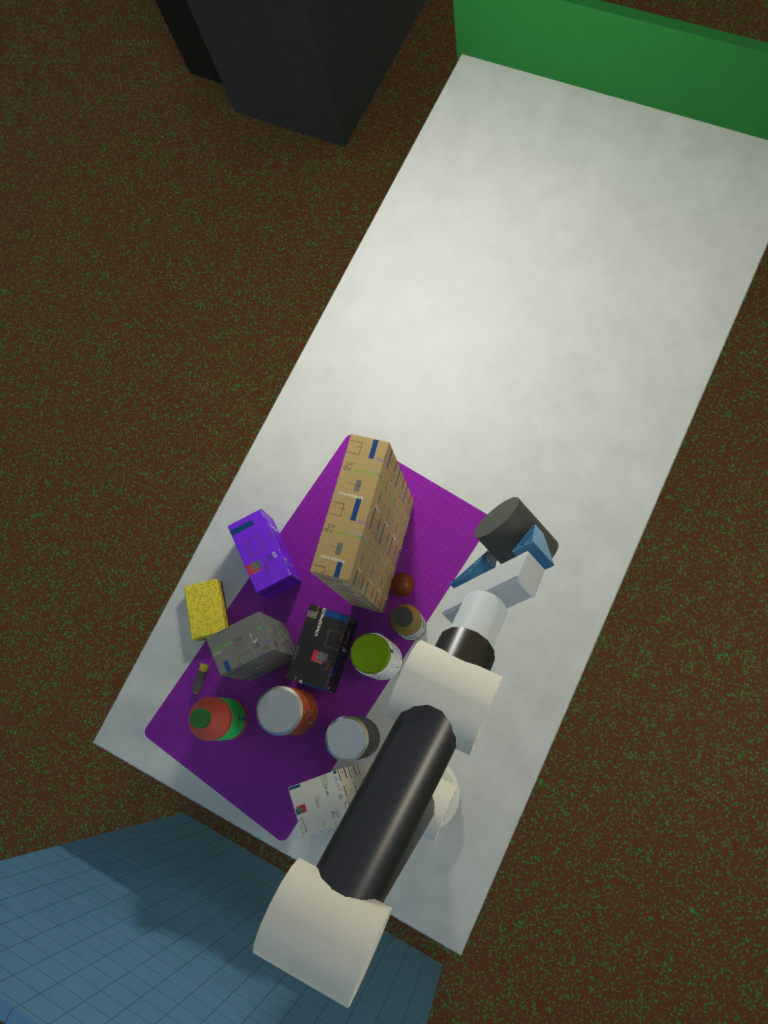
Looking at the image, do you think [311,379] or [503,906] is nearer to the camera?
[311,379]

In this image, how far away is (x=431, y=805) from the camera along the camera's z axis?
108.8 cm

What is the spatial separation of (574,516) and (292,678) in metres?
0.539

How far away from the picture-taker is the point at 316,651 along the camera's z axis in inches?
50.44

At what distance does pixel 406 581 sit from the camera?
4.360ft

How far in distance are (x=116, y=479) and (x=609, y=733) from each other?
4.820ft

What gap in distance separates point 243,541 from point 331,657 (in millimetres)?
249

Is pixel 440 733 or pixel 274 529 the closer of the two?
pixel 440 733

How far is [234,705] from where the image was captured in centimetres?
130.3

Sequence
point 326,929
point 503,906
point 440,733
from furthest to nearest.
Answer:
1. point 503,906
2. point 440,733
3. point 326,929

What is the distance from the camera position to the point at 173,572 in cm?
216.1

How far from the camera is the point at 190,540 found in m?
2.178

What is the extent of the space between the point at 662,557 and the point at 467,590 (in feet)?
3.890

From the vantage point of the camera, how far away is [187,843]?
178.6 cm

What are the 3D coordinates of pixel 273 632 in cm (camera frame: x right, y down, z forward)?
(-17.4, 19.0, 126.3)

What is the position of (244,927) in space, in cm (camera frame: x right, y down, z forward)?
(-25.8, 76.8, 148.5)

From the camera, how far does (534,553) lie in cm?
92.4

